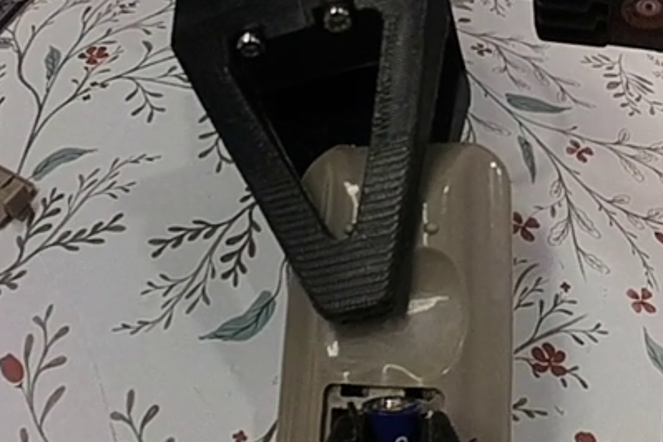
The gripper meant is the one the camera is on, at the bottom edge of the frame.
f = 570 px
Prompt: Let me know the depth of the battery. No need to be exact.
Response: 89 millimeters.

Prompt: Shift needed to aim at the battery, excluding any forward motion? No need to be exact.
Response: 0 millimeters to the right / 7 millimeters up.

